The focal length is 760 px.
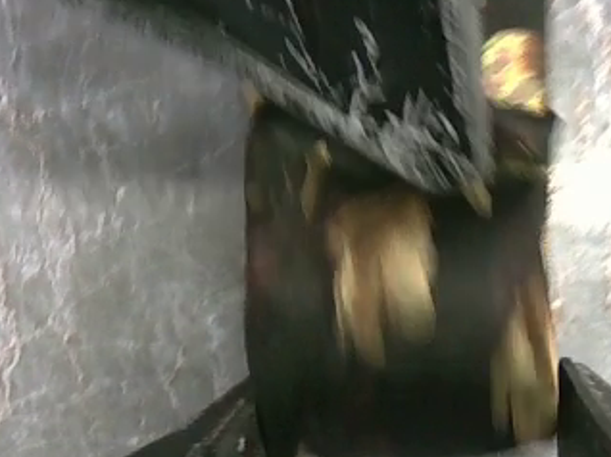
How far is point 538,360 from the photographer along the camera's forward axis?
0.409 feet

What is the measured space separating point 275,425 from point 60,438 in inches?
2.86

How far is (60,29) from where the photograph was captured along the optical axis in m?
0.191

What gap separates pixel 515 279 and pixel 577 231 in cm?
4.4

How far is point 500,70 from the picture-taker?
0.146m

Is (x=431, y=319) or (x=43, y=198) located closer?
(x=431, y=319)

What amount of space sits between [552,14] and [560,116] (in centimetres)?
2.3

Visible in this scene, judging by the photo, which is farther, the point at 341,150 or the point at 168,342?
the point at 168,342

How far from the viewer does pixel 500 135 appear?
0.135 m

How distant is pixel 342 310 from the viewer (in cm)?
12.9

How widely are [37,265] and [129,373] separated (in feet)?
0.109

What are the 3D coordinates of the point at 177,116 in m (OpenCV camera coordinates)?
(-0.028, -0.025, 0.183)

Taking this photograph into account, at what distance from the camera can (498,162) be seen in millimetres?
132

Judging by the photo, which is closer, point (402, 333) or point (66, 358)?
point (402, 333)

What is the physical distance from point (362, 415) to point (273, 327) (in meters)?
0.022

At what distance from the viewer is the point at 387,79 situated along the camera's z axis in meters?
0.120

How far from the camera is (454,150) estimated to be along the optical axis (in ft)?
0.419

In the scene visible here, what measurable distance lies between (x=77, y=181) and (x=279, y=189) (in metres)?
0.068

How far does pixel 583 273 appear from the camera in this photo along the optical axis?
0.160 m

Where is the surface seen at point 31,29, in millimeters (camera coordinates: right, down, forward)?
(-63, -46, 192)

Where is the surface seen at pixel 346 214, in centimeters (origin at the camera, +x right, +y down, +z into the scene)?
(0.7, -0.2, 13.2)
